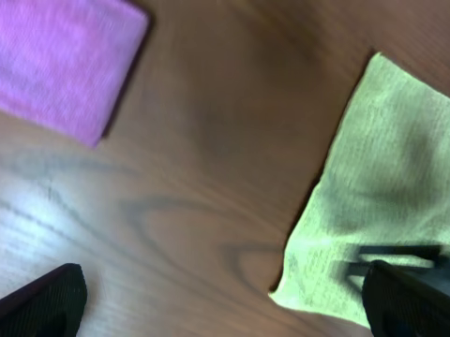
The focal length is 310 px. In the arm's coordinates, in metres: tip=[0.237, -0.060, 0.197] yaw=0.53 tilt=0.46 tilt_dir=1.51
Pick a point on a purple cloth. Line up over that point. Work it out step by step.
Purple cloth: at (36, 55)
Where the gripper would land: (160, 187)
Gap right in the picture ~ -0.097 m
Gap up in the picture ~ 0.109 m
Picture right, in the arm's axes = (cos(yaw), sin(yaw)) = (cos(0.53), sin(0.53)) = (0.863, 0.506)
Picture up, in the arm's axes = (-sin(yaw), cos(yaw)) = (-0.506, 0.863)
Move = gap right * picture right + gap up * picture up = -0.097 * (0.863, 0.506) + 0.109 * (-0.506, 0.863) = (-0.139, 0.045) m
Goal = tip + move = (0.237, -0.060) + (-0.139, 0.045) = (0.098, -0.015) m
Length of the move = sqrt((-0.139)**2 + 0.045**2) = 0.146 m
Lined up before the move (within 0.02 m)? 0.146 >= 0.02, so no
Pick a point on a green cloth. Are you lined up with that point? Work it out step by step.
Green cloth: at (419, 144)
Where the gripper would land: (160, 187)
Gap right in the picture ~ 0.305 m
Gap up in the picture ~ 0.045 m
Picture right, in the arm's axes = (cos(yaw), sin(yaw)) = (cos(0.53), sin(0.53)) = (0.863, 0.506)
Picture up, in the arm's axes = (-sin(yaw), cos(yaw)) = (-0.506, 0.863)
Move = gap right * picture right + gap up * picture up = 0.305 * (0.863, 0.506) + 0.045 * (-0.506, 0.863) = (0.240, 0.193) m
Goal = tip + move = (0.237, -0.060) + (0.240, 0.193) = (0.477, 0.133) m
Length of the move = sqrt(0.240**2 + 0.193**2) = 0.308 m
Lined up (within 0.02 m)? 0.308 >= 0.02, so no
